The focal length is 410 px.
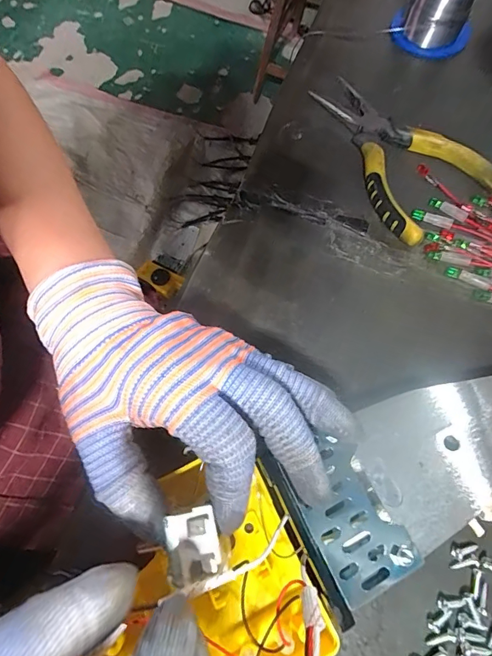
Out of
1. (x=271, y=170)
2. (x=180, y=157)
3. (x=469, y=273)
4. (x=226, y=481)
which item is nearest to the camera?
(x=226, y=481)

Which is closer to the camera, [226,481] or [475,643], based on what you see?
[226,481]

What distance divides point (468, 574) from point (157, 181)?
1216 mm

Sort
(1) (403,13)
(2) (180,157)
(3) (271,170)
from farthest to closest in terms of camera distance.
(2) (180,157) → (1) (403,13) → (3) (271,170)

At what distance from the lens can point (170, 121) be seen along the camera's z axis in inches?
51.92

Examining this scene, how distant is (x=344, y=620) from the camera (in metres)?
0.178

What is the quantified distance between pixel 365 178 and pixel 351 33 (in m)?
0.159

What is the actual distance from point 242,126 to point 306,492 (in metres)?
1.316

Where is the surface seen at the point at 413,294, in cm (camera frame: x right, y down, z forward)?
(11.0, -2.2, 27.1)

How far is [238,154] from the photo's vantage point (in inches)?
49.33

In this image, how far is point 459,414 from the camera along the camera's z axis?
0.228m

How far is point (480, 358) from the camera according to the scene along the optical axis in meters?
0.255

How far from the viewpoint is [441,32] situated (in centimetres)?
32.9

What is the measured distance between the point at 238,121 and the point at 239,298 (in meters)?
1.214

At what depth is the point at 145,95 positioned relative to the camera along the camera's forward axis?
4.531 ft

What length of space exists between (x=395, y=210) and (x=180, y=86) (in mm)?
1401

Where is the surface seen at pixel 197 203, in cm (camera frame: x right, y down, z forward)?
(-14.2, -36.7, 119.9)

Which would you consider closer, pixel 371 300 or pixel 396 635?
pixel 396 635

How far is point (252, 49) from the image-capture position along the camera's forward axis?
147.3 centimetres

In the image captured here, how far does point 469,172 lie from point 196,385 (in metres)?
0.257

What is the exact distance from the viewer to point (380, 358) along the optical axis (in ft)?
0.846

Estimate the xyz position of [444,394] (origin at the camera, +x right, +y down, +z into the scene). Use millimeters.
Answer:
(109, 36, 231)

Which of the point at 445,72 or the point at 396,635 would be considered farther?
the point at 445,72
